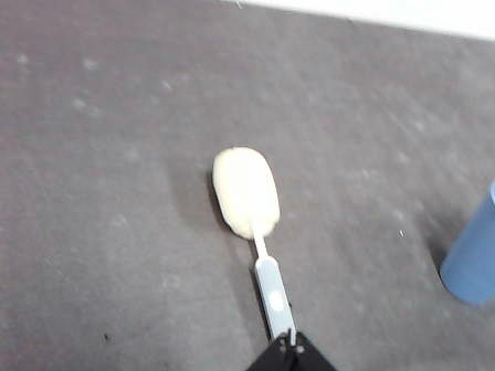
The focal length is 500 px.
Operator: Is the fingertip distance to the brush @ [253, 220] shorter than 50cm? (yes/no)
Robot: Yes.
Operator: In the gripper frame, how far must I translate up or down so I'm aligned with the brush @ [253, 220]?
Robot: 5.5cm down.
